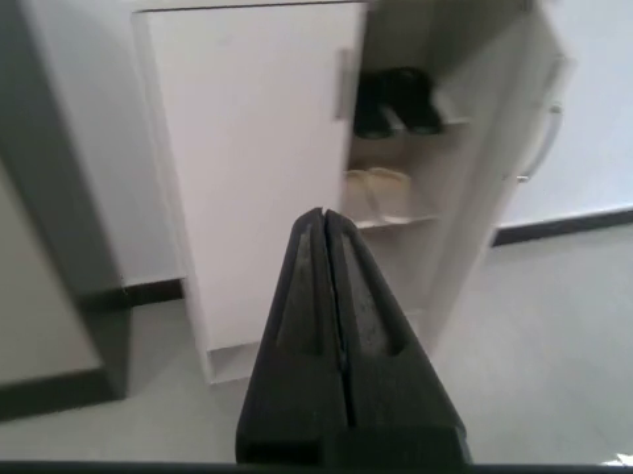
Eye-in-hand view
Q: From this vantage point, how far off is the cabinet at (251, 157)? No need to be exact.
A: 0.65 m.
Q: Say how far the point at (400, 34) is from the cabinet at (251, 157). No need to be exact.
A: 0.47 m.
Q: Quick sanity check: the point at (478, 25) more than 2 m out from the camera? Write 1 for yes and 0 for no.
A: 0
